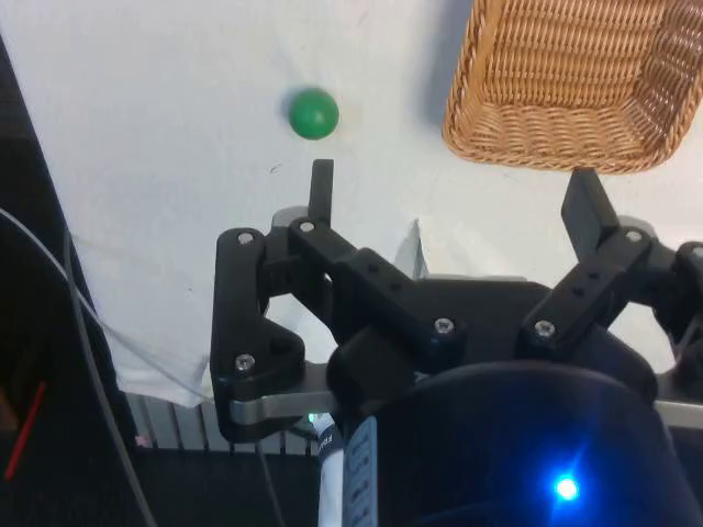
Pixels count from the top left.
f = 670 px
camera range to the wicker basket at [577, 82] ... 0.567 meters.
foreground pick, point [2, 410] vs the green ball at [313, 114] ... The green ball at [313, 114].
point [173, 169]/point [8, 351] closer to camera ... Point [173, 169].
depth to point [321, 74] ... 0.581 meters.
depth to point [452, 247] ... 0.723 meters.
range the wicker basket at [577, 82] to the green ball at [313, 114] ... 0.224 meters.
